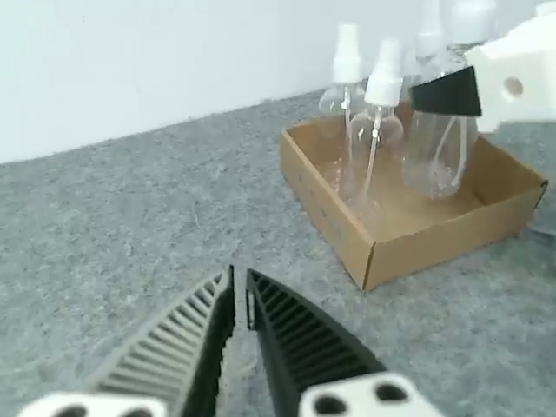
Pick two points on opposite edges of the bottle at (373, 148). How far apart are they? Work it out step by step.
True size ≈ 14.1 cm
Edge pixels: (362, 217), (392, 39)
Apparent size = √((392 − 362)² + (217 − 39)²) = 181 px
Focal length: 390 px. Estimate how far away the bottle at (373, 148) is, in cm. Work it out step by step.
Distance = focal length × true size / apparent size = 390 × 14.1 / 181 = 30.4 cm
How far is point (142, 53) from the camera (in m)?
0.433
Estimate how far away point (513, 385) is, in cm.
22.2
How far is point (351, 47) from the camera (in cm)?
29.0
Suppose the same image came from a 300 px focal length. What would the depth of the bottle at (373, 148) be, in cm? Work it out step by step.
Distance = focal length × true size / apparent size = 300 × 14.1 / 181 = 23.4 cm
